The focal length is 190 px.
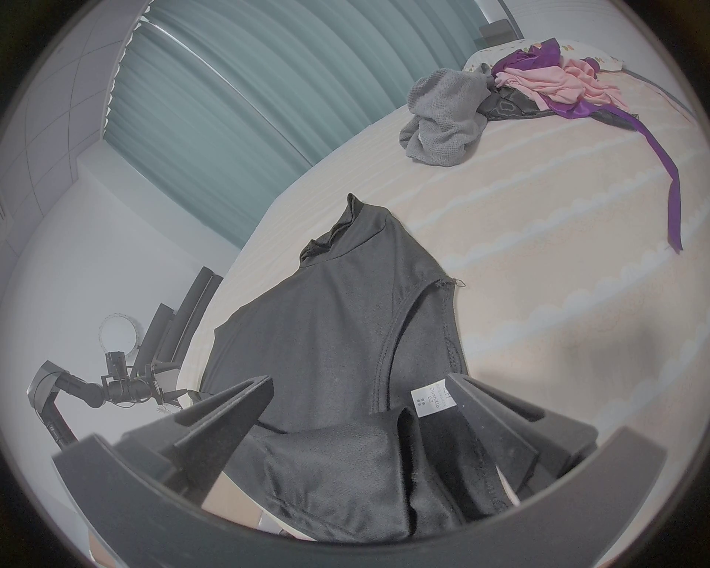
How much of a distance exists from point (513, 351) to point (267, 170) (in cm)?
196.3

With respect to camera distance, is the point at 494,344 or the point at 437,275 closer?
the point at 494,344

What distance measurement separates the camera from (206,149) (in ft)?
4.192

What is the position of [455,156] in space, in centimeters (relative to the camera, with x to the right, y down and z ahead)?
(14.3, -18.1, 22.3)

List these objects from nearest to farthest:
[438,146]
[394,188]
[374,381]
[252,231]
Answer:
[374,381] → [438,146] → [394,188] → [252,231]

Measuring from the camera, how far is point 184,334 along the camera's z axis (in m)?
1.578

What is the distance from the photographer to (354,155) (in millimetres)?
629

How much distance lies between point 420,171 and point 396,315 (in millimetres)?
260

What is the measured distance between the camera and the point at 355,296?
215mm

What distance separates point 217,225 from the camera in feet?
6.840

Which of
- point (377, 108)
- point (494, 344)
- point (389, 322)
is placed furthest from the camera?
point (377, 108)

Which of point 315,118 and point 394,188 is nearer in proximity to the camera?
point 394,188

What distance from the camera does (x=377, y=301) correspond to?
7.48 inches

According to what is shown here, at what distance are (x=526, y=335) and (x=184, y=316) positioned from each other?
8.260 feet

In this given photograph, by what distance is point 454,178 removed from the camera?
223 mm

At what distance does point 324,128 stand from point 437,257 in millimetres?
1520

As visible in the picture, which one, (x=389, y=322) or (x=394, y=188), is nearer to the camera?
(x=389, y=322)

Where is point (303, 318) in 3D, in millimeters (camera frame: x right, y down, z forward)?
(-71, 48, 258)

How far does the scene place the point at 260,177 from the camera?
154.0 cm

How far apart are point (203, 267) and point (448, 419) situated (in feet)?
8.792

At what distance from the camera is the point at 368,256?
9.38 inches

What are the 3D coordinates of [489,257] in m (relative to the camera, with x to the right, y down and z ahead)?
(0.117, -0.023, 0.145)

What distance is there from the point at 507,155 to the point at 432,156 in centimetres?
11.0
